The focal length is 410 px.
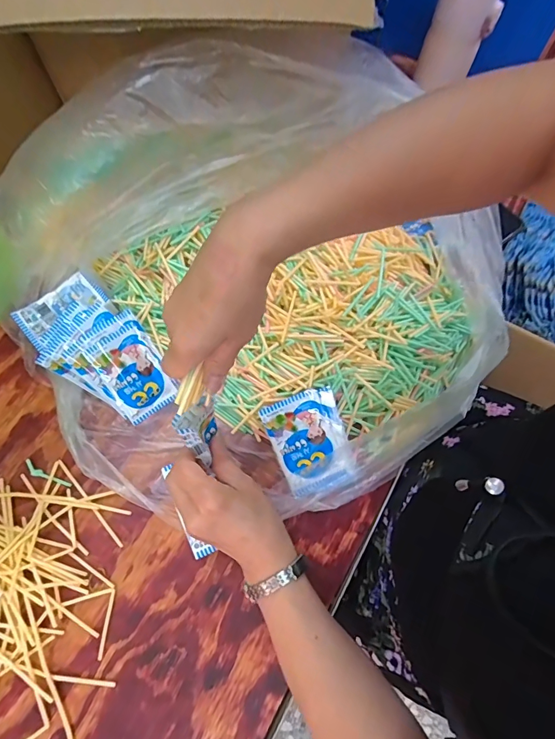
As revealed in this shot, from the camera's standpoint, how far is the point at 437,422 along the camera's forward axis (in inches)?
17.76

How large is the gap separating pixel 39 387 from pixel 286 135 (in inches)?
16.28

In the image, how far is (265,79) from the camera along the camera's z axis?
1.472 feet

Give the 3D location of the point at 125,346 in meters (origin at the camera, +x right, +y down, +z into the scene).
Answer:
(-0.177, -0.025, 0.477)

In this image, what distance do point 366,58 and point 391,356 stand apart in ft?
1.038

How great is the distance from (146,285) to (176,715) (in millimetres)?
474

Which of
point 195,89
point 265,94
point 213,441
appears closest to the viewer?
point 213,441

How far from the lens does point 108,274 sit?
1.780ft

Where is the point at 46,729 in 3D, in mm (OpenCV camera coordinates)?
(-223, 349, 374)

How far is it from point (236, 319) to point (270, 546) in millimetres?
189

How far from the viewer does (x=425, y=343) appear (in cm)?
48.5

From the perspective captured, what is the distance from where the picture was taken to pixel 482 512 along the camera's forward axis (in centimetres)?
27.0

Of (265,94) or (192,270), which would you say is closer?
(192,270)

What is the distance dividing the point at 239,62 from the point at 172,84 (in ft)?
0.238

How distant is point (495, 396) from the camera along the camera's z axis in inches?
21.52

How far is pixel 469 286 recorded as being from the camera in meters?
0.499

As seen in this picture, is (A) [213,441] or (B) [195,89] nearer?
(A) [213,441]

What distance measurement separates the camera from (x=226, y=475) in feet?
1.173

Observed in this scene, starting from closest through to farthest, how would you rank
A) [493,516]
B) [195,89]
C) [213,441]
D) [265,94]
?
[493,516] < [213,441] < [195,89] < [265,94]

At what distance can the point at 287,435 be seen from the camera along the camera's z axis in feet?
1.545

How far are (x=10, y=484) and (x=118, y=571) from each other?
16.1cm

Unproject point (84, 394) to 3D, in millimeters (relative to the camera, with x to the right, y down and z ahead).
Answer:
(-233, 31, 491)

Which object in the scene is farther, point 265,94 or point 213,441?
point 265,94
